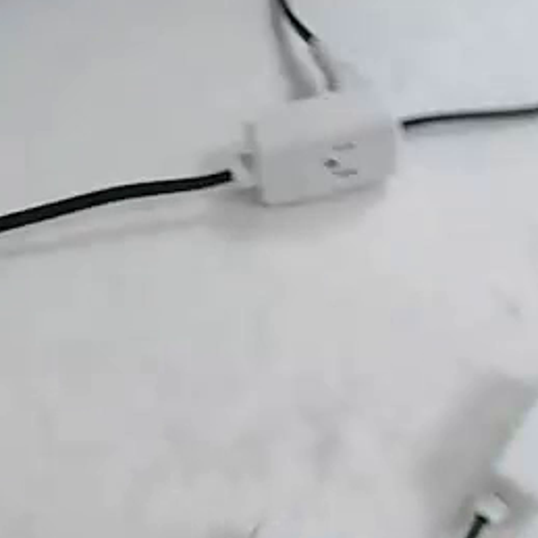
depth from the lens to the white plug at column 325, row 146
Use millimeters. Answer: 294 mm
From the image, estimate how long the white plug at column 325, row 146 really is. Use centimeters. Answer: 4.9 cm
